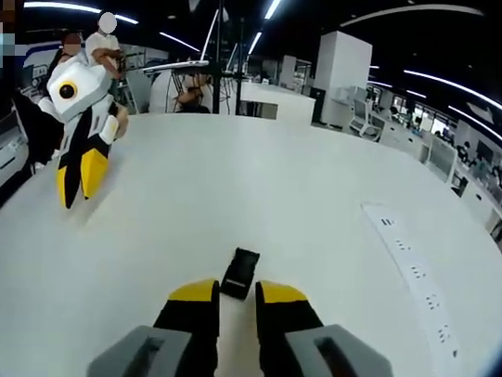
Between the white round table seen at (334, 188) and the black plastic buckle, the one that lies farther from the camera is the white round table.
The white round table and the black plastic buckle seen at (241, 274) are 8in apart.
